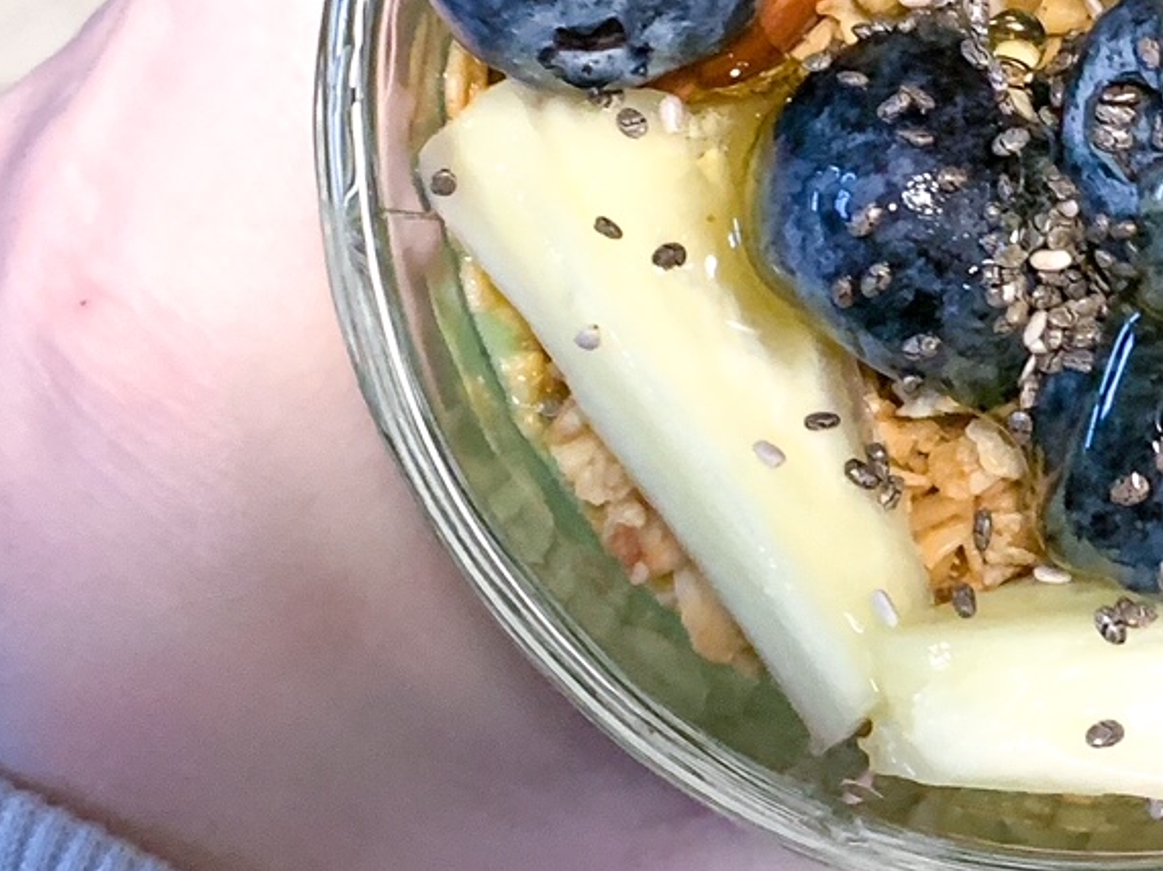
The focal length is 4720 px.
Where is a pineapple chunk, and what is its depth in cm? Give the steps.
Pixel: (690, 364)
Edge pixels: (517, 86), (870, 700)
Span in pixels = sqrt((870 - 517)^2 + (700 - 86)^2) = 708 px
Real span ≈ 3.5 cm
Depth = focal length * real span / span in pixels = 4720 * 3.5 / 708 = 23.3 cm
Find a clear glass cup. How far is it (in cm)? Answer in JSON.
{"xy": [525, 486], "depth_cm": 24.8}
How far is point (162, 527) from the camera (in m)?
0.288
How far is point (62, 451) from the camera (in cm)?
29.1
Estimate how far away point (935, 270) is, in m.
0.225
